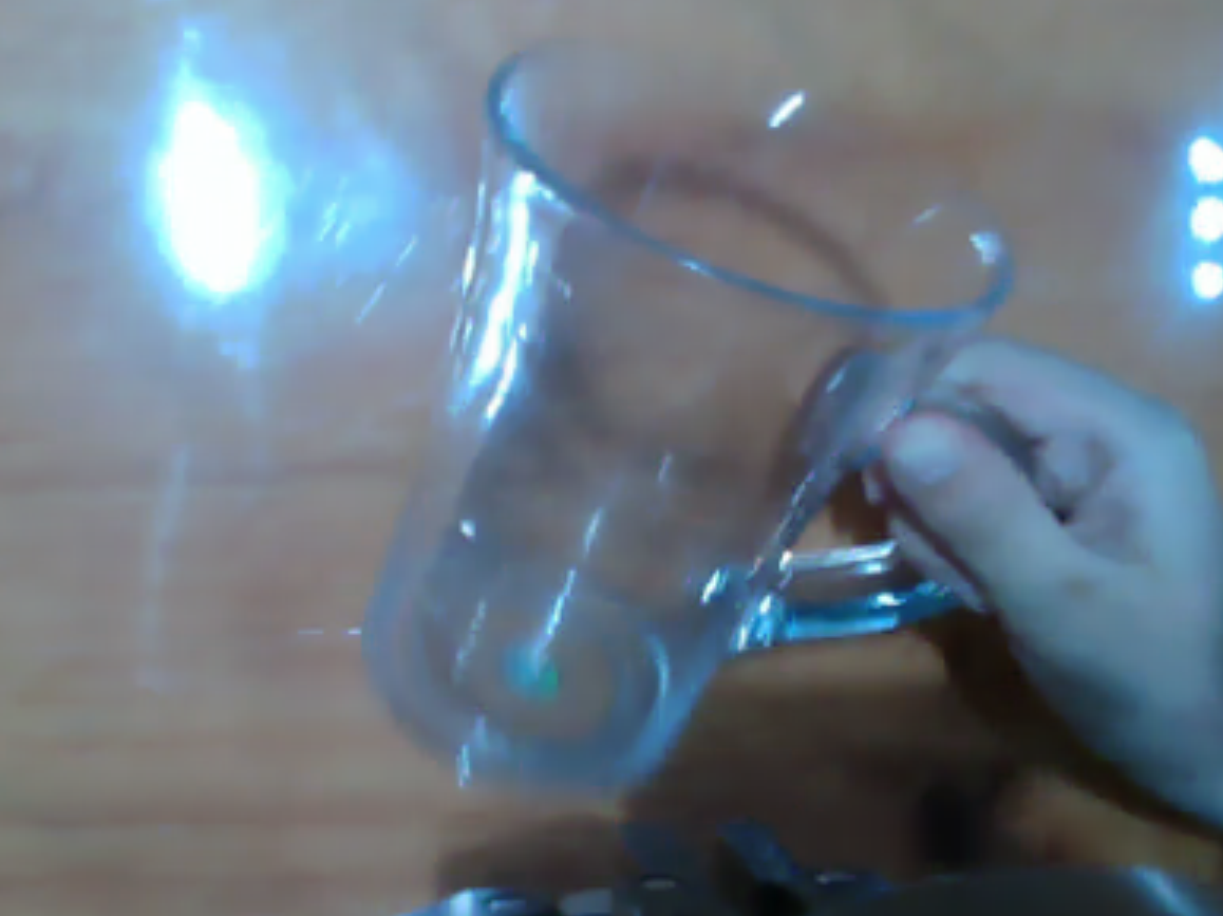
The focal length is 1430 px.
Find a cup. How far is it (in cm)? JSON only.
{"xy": [736, 267], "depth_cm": 34.0}
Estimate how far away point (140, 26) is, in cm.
33.3
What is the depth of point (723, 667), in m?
0.347
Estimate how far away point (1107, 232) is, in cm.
34.3
